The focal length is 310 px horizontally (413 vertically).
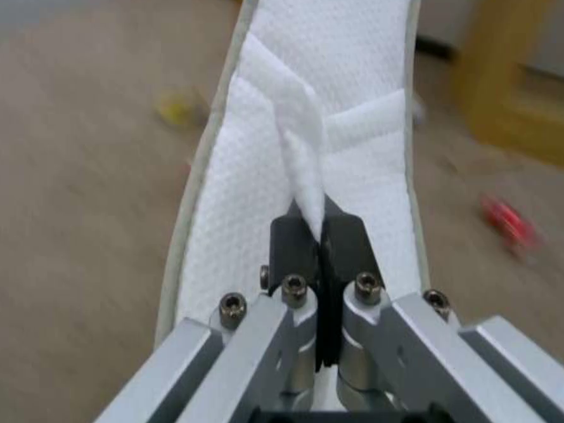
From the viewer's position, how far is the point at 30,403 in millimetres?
272

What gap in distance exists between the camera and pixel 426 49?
1.282 metres

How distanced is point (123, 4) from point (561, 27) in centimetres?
164.1

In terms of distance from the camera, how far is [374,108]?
194mm

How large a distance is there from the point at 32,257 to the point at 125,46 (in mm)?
592

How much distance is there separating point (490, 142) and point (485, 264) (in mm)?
409

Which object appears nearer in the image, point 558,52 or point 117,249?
point 117,249

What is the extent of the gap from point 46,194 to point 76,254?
114 mm

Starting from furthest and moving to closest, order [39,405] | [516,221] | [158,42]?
[158,42]
[516,221]
[39,405]

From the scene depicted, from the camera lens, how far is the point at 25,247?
1.214 feet

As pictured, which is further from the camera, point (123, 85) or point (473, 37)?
point (473, 37)

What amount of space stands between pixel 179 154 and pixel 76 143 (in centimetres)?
16.9

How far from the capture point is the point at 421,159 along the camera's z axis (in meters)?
0.684

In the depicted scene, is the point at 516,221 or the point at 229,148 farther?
the point at 516,221

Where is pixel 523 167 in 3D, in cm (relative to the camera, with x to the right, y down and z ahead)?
(60.4, -8.2, 74.6)

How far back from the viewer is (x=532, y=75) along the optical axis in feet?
3.265

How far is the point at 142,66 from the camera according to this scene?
747 millimetres

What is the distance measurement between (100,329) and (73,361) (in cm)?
3.2

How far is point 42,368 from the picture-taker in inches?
11.45

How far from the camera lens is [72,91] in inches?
24.32

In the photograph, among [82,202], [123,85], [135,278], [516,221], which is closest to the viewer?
[135,278]

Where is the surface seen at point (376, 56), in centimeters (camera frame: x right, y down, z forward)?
(6.2, -7.7, 19.9)

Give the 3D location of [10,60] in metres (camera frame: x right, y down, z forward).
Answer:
(-0.588, -0.245, 0.652)
